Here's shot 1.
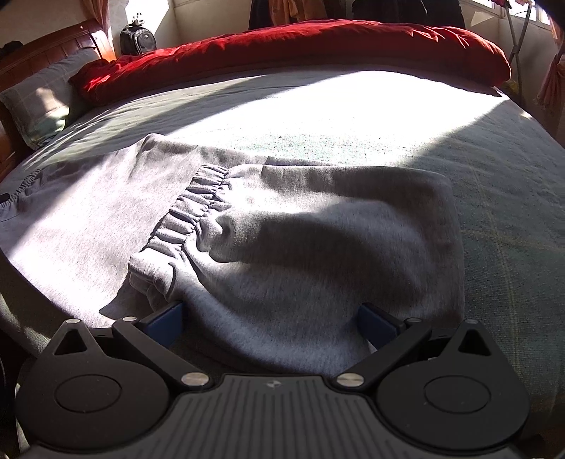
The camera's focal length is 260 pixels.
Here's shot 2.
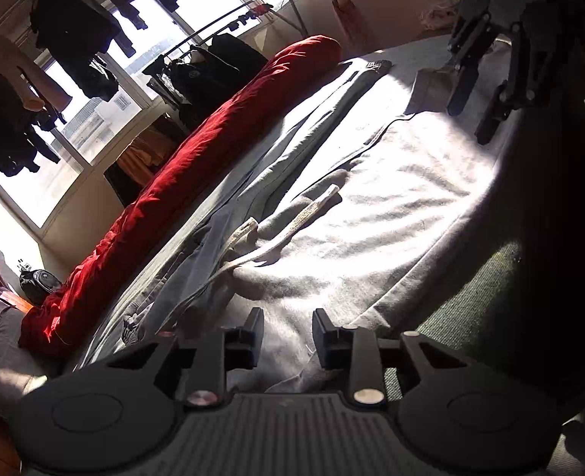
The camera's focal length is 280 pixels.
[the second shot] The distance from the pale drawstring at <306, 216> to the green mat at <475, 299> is 8.6 inches.
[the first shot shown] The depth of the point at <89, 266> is 7.7 inches.
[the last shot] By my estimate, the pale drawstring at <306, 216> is 13.3 inches from the camera.
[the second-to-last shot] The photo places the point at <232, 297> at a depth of 6.2 inches.
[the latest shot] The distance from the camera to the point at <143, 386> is 2.2 inches.
